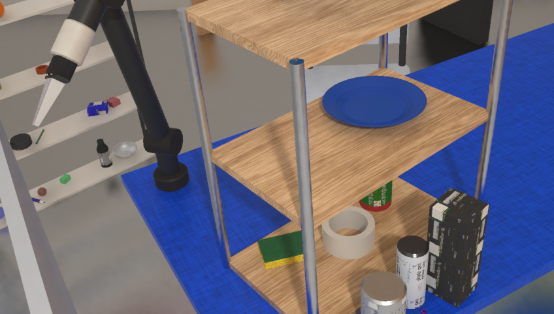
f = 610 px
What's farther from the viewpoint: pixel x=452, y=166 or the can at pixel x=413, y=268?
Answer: pixel x=452, y=166
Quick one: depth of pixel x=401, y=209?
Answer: 1272 mm
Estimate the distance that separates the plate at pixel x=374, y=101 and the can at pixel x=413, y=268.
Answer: 316 mm
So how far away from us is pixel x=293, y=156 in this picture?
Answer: 1013 mm
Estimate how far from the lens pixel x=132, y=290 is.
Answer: 2197 mm
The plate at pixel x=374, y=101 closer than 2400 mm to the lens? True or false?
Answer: true
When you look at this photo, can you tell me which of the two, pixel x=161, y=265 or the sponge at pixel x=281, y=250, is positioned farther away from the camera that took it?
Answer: pixel x=161, y=265
